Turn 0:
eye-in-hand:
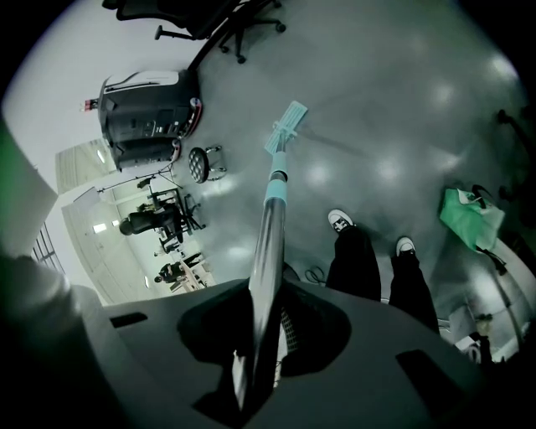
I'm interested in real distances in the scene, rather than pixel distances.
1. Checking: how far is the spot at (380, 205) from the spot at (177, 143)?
The distance of the spot at (380, 205) from the spot at (177, 143) is about 96.1 inches.
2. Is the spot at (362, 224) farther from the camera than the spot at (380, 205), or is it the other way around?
Of the two, the spot at (362, 224) and the spot at (380, 205), the farther is the spot at (362, 224).
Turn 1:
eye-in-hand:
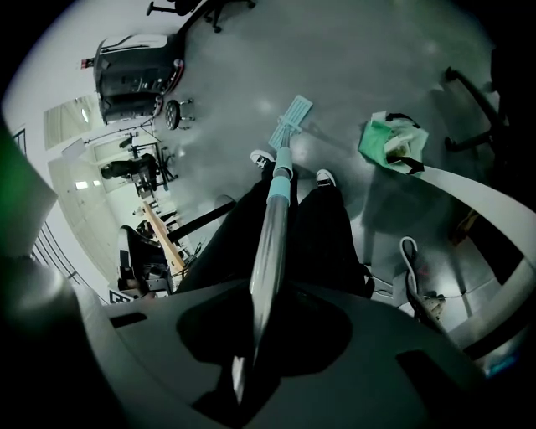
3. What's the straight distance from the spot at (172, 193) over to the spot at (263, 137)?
distance from the spot at (172, 193) to the spot at (263, 137) is roughly 106.3 inches
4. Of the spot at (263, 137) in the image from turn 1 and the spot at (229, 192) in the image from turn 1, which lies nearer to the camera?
Between the spot at (263, 137) in the image from turn 1 and the spot at (229, 192) in the image from turn 1, the one closer to the camera is the spot at (263, 137) in the image from turn 1.
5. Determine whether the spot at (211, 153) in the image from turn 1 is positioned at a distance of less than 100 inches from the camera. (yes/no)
yes
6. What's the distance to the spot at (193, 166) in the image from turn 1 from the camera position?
The depth of the spot at (193, 166) in the image from turn 1 is 56.2 inches.
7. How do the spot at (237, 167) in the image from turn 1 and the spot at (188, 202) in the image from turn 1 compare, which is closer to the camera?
Comparing how far the spot at (237, 167) in the image from turn 1 and the spot at (188, 202) in the image from turn 1 are from the camera, the nearer is the spot at (237, 167) in the image from turn 1.
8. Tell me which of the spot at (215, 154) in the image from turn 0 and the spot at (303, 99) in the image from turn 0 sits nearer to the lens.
Between the spot at (215, 154) in the image from turn 0 and the spot at (303, 99) in the image from turn 0, the one more in the foreground is the spot at (303, 99) in the image from turn 0.
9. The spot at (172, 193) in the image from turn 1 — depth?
The spot at (172, 193) in the image from turn 1 has a depth from the camera of 96.0 inches.
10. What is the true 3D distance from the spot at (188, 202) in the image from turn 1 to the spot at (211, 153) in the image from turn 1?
Taking depth into account, the spot at (188, 202) in the image from turn 1 and the spot at (211, 153) in the image from turn 1 are 51.5 inches apart.
